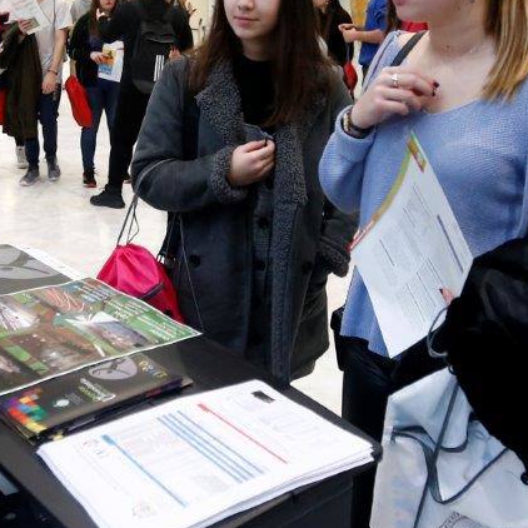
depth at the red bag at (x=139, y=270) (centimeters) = 149.9
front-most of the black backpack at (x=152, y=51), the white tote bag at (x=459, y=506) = white tote bag
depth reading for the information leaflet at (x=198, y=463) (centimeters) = 96.7
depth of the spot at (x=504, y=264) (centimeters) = 103.4
